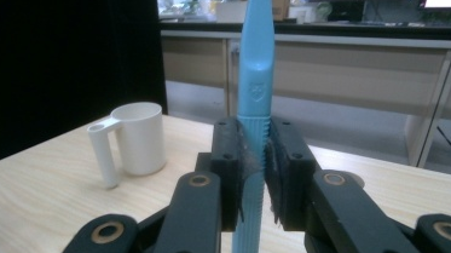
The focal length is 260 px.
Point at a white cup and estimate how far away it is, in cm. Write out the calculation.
Pixel: (137, 137)
Edges: (120, 107), (143, 176)
Size in pixels = sqrt((143 - 120)**2 + (176 - 107)**2) = 73 px
Actual size ~ 11.3 cm
Depth = focal length * actual size / size in pixels = 260 * 11.3 / 73 = 40.2 cm
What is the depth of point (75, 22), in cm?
118.9
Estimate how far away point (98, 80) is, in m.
1.33
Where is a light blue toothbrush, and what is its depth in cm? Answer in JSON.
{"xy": [256, 78], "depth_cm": 7.9}
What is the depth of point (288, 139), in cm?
7.7
